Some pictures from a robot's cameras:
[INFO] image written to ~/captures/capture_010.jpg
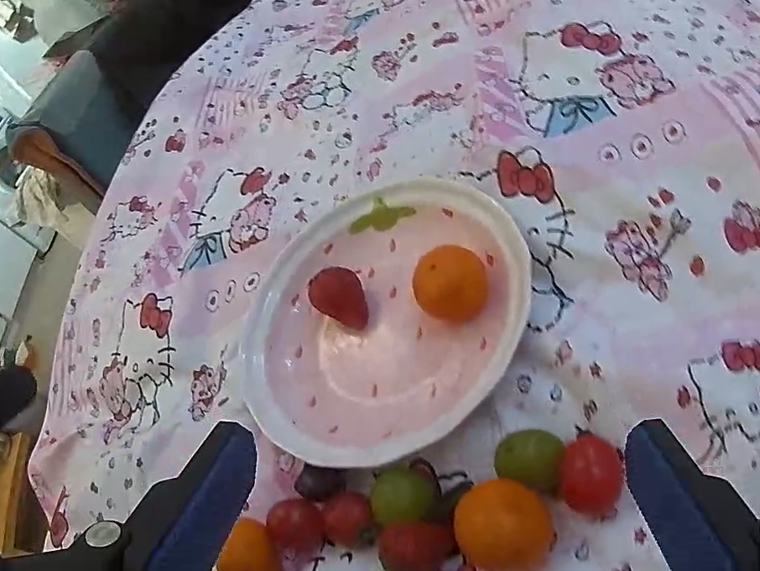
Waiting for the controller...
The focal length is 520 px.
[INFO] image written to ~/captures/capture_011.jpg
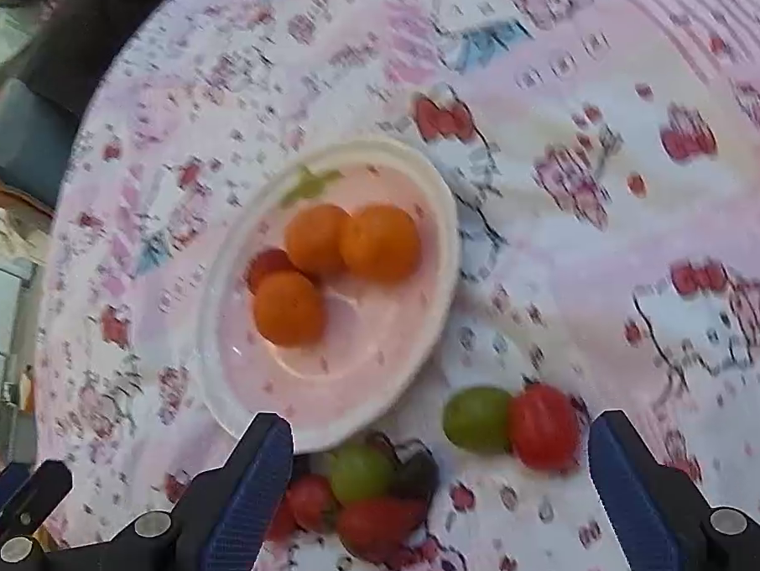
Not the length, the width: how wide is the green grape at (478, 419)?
29 mm.
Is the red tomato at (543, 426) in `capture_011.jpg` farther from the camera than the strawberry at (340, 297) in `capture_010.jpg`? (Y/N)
N.
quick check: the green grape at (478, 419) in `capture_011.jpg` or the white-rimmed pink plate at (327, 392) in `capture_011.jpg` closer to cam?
The green grape.
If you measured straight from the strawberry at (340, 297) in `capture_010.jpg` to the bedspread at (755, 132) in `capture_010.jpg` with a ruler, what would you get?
277 mm.
